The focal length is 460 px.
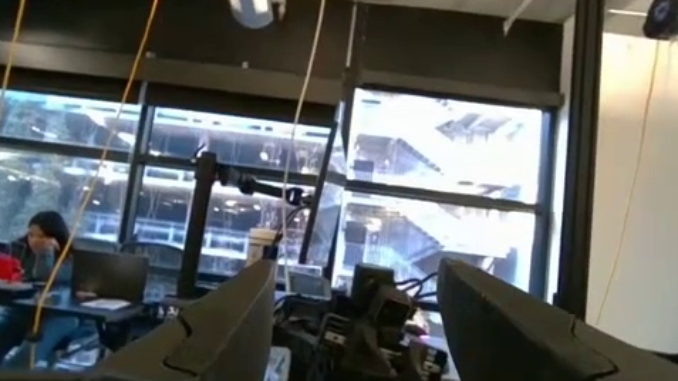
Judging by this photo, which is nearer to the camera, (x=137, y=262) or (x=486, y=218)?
(x=137, y=262)

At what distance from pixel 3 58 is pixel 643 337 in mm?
4730

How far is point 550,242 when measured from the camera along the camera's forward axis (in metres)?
3.414

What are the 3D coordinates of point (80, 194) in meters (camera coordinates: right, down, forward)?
(-1.963, 0.027, 3.323)

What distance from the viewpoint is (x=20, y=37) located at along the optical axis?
3.220 m

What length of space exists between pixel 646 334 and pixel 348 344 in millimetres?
3060

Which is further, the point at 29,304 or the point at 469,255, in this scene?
the point at 469,255

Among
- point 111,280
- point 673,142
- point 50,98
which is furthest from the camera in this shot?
point 50,98

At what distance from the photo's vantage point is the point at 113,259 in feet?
7.470

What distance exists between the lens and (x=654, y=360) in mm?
64

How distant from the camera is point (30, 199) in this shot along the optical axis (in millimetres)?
3287

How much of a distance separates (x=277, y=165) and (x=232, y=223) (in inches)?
22.19

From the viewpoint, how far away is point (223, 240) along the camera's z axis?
3.250 m

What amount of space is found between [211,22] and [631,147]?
116.98 inches

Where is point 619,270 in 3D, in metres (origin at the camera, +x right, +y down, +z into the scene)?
(1.725, 0.500, 2.976)

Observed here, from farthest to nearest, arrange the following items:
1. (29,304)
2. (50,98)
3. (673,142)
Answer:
(50,98) → (673,142) → (29,304)

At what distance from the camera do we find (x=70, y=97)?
3.386 m

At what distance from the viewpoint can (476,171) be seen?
3.547m

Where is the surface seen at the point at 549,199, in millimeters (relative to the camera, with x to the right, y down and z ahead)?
(1517, 70, 3469)

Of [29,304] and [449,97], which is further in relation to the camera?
[449,97]

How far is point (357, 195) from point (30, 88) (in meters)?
2.642

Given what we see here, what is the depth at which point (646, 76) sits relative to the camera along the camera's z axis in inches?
123.18

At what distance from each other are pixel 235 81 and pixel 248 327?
11.280 feet
